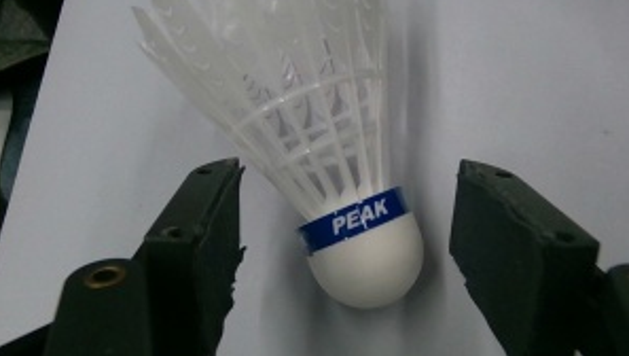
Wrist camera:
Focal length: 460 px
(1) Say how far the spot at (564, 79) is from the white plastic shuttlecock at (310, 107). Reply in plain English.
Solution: Measured point to point, the spot at (564, 79) and the white plastic shuttlecock at (310, 107) are 7.9 centimetres apart.
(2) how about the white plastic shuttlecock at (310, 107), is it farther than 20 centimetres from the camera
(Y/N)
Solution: N
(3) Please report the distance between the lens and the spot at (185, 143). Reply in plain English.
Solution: Seen from the camera, the spot at (185, 143) lies at a depth of 13.7 centimetres.
